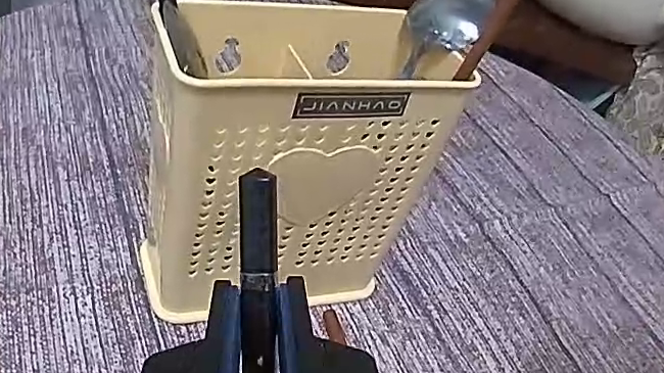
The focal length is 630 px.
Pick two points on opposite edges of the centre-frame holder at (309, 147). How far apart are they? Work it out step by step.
True span ≈ 14.8 cm
Opposite edges: (307, 285), (318, 3)
Span in the image = √((318 - 307)² + (285 - 3)²) = 282 px
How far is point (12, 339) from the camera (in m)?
0.289
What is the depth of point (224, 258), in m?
0.303
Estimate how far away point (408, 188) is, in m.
0.306
